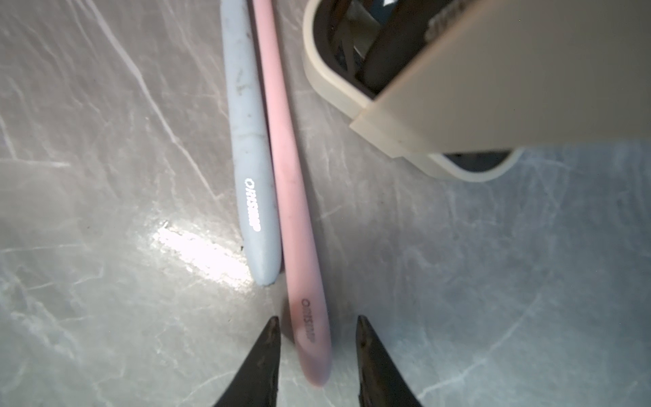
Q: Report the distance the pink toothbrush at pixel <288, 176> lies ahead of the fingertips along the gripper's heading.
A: 0.8 inches
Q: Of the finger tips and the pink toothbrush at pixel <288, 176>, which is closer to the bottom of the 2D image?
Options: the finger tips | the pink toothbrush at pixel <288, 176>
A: the finger tips
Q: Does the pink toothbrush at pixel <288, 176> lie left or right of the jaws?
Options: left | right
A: left
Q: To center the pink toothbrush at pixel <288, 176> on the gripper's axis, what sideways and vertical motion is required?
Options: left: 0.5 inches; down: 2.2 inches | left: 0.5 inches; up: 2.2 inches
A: left: 0.5 inches; up: 2.2 inches
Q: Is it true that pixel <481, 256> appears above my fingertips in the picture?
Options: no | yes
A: yes
